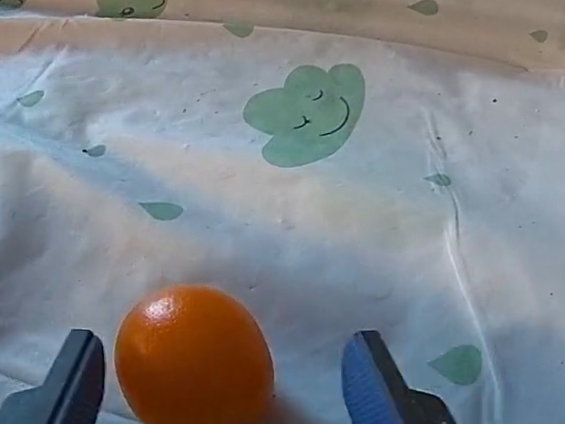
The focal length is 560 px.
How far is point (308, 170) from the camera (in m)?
0.185
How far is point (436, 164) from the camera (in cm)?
17.7
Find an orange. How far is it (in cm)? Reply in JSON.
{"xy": [193, 367], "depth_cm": 11.3}
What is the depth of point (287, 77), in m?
0.224
